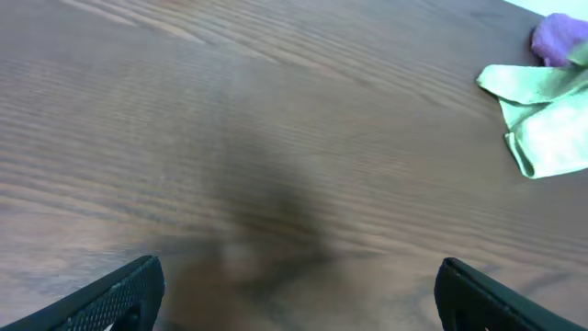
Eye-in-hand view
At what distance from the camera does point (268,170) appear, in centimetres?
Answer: Approximately 23.7 centimetres.
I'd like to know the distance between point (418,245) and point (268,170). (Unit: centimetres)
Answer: Approximately 13.7 centimetres.
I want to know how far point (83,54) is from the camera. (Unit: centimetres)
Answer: Approximately 23.7 centimetres.
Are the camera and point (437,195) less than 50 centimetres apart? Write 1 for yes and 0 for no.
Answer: 1
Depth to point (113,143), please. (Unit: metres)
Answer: Approximately 0.210 metres.
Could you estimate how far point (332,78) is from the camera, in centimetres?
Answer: Approximately 31.3 centimetres.
